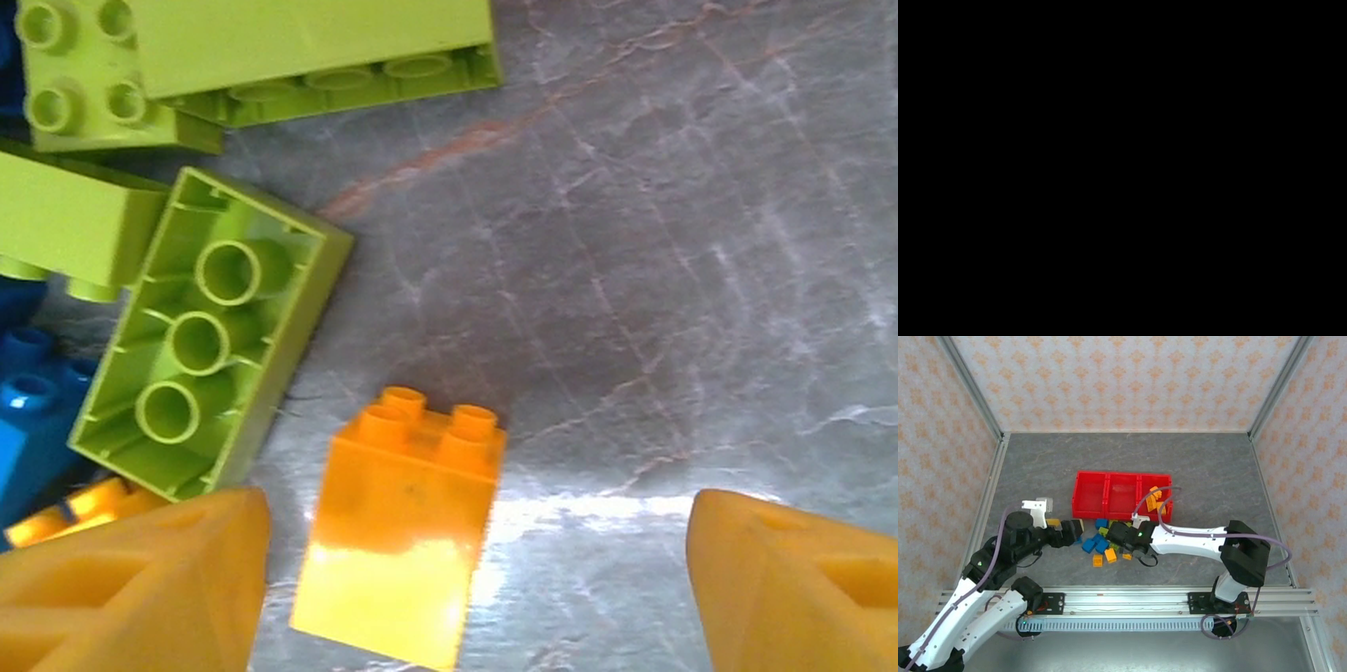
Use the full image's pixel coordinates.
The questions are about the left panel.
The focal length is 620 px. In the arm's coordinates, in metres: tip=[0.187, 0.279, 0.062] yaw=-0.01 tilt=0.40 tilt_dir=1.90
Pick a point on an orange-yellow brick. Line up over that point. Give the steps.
Orange-yellow brick: at (396, 538)
Where the gripper would land: (495, 472)
Gap right in the image ≈ -0.018 m
Gap up in the image ≈ -0.011 m
Image right, in the arm's axes = (cos(yaw), sin(yaw)) = (cos(-0.01), sin(-0.01)) = (1.000, -0.010)
Image up, in the arm's axes = (-sin(yaw), cos(yaw)) = (0.010, 1.000)
Move = gap right × image right + gap up × image up = -0.018 × (1.000, -0.010) + (-0.011) × (0.010, 1.000) = (-0.018, -0.011) m
Target = tip + move = (0.187, 0.279) + (-0.018, -0.011) = (0.169, 0.268) m
Length of the move = √((-0.018)² + (-0.011)²) = 0.021 m
Lined up to begin with (within 0.02 m)? 0.021 ≥ 0.02, so no
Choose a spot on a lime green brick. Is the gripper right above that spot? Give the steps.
Lime green brick: at (204, 331)
Where the gripper would land: (495, 472)
Gap right in the image ≈ -0.062 m
Gap up in the image ≈ 0.023 m
Image right, in the arm's axes = (cos(yaw), sin(yaw)) = (cos(-0.01), sin(-0.01)) = (1.000, -0.010)
Image up, in the arm's axes = (-sin(yaw), cos(yaw)) = (0.010, 1.000)
Move = gap right × image right + gap up × image up = -0.062 × (1.000, -0.010) + 0.023 × (0.010, 1.000) = (-0.062, 0.024) m
Target = tip + move = (0.187, 0.279) + (-0.062, 0.024) = (0.125, 0.303) m
Length of the move = √((-0.062)² + 0.024²) = 0.066 m
Lined up (within 0.02 m)? 0.066 ≥ 0.02, so no
